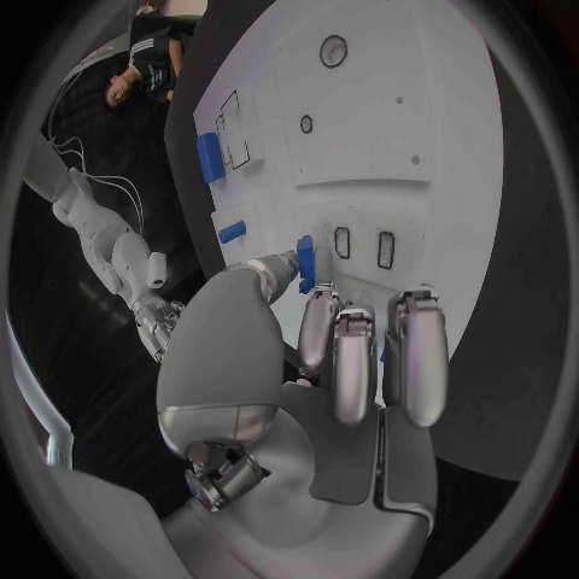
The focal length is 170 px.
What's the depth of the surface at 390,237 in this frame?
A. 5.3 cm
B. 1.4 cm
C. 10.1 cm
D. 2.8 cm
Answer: C
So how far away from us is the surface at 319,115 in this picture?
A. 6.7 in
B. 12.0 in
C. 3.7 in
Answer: C
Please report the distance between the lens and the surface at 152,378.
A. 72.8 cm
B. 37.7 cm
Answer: A
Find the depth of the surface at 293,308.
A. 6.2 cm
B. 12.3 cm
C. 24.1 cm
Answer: C
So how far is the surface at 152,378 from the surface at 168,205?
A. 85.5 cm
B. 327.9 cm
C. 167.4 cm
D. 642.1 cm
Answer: A
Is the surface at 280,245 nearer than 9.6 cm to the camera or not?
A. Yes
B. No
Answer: B
